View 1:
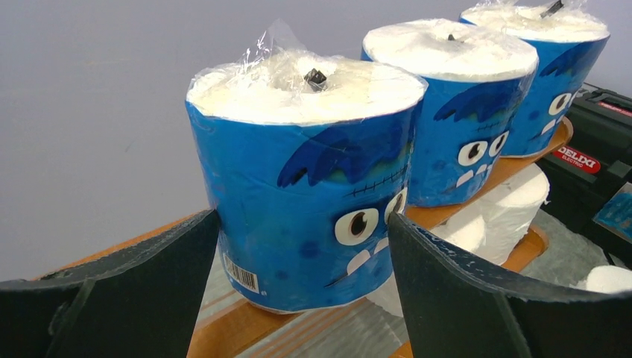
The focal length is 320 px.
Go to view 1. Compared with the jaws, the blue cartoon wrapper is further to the right in the image.
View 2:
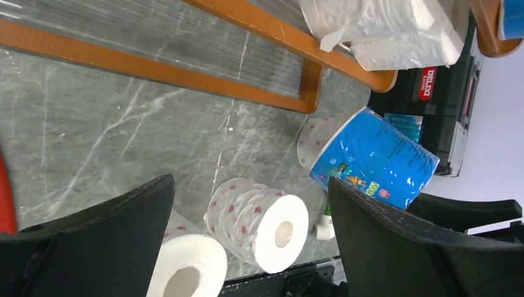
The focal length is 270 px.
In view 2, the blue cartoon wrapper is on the right.
